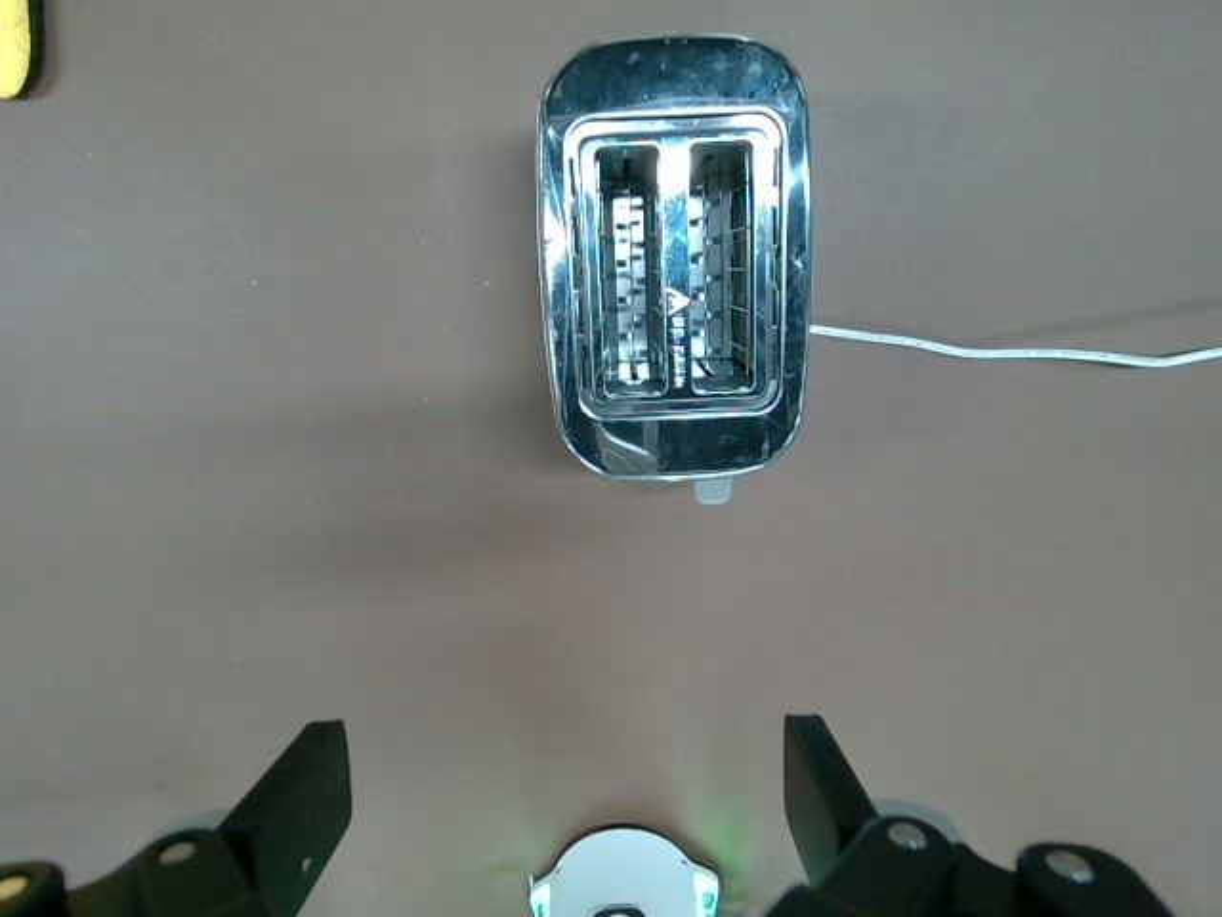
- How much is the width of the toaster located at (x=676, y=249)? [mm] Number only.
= 153
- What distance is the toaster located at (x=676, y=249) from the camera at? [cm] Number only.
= 41.2
